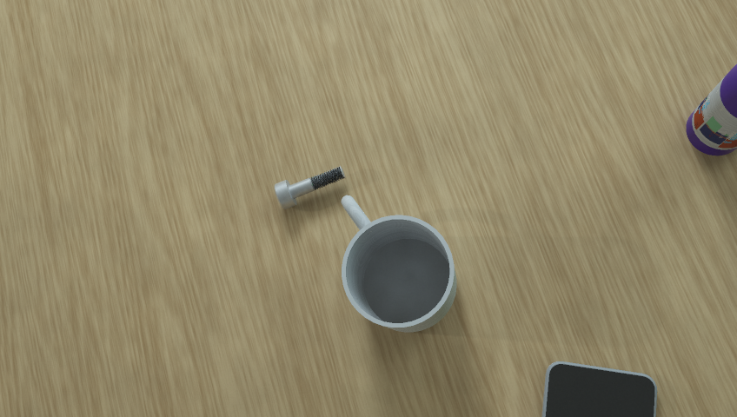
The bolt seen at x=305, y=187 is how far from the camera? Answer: 52.5 centimeters
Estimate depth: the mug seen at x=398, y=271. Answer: 51.0 centimeters
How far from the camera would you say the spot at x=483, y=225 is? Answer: 51.2 centimeters
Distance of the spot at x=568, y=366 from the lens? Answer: 47.1 centimeters
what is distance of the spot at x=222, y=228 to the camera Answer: 54.6 centimeters
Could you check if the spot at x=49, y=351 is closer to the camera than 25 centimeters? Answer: no
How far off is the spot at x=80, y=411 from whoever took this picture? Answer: 52.9 centimeters
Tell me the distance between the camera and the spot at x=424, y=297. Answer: 50.3 centimeters
